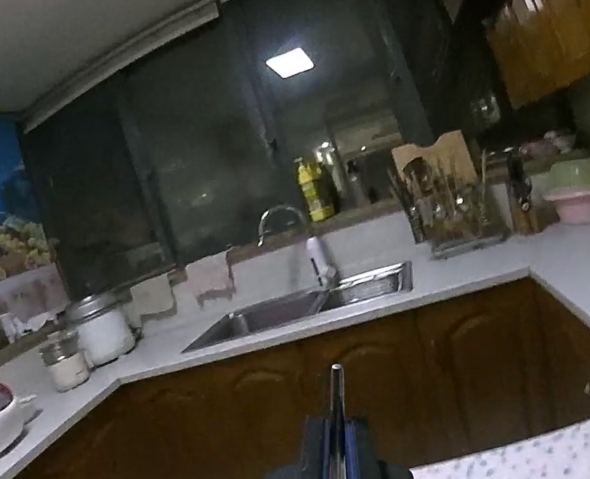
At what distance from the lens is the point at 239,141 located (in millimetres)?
2030

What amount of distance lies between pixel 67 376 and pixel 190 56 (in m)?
1.545

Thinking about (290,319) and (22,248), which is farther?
(22,248)

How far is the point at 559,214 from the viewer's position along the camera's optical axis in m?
1.432

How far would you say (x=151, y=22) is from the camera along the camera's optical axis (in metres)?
1.973

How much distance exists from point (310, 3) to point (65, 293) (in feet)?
6.357

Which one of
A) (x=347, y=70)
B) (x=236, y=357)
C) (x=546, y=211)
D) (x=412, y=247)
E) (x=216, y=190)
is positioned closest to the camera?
(x=236, y=357)

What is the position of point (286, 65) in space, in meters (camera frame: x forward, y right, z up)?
(1.947, -0.049, 0.799)

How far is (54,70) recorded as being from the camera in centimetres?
198.9

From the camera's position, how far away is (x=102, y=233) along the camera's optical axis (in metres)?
2.252

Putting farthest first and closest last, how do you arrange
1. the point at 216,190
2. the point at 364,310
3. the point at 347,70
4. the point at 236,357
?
the point at 216,190 > the point at 347,70 > the point at 236,357 > the point at 364,310

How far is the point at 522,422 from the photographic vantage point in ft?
3.878

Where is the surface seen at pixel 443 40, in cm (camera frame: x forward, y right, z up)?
(176.3, 62.4, 90.0)

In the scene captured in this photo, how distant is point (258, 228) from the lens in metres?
2.030

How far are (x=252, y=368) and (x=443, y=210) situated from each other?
0.829 m

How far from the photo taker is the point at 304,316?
1.482 metres

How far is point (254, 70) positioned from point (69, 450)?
1717mm

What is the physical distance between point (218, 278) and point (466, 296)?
109.3 cm

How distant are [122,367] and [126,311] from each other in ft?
1.580

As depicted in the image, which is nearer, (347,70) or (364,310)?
(364,310)

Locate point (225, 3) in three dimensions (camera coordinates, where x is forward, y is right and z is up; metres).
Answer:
(1.955, -0.351, 1.162)

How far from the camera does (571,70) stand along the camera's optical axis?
982 millimetres

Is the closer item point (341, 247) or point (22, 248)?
point (341, 247)
